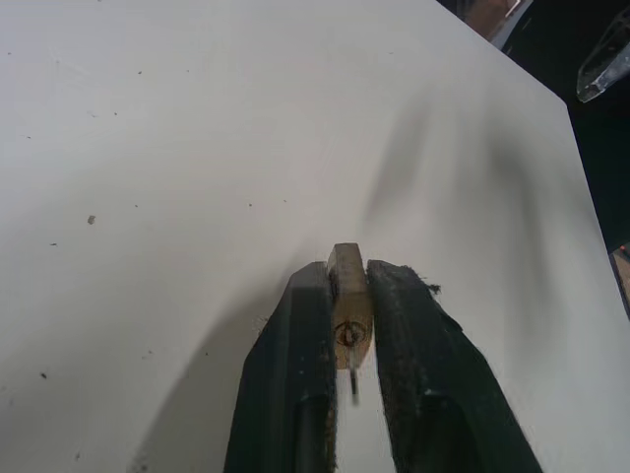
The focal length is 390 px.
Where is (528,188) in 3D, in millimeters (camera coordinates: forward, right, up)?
(273, 151, 35)

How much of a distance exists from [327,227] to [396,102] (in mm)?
128

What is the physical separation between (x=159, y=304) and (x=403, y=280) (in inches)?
2.52

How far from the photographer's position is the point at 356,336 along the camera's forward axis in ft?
0.305

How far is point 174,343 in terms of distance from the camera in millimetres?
100

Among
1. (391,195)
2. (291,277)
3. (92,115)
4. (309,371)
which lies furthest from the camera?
(391,195)

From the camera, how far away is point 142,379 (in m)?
0.092

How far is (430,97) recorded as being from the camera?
0.274 meters

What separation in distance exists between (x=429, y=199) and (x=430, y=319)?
138 millimetres

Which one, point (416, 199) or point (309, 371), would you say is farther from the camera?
point (416, 199)

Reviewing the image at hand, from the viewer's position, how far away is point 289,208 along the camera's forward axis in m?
0.146

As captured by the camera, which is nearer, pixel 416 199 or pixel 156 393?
pixel 156 393

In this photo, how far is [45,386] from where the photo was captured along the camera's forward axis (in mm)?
84

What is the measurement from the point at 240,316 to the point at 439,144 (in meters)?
0.181

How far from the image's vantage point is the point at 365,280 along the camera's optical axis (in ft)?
0.309

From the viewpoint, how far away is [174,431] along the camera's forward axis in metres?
0.090

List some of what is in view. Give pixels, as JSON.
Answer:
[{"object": "key", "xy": [352, 380]}]

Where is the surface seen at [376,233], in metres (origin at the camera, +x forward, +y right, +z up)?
(0.165, 0.026, 0.002)
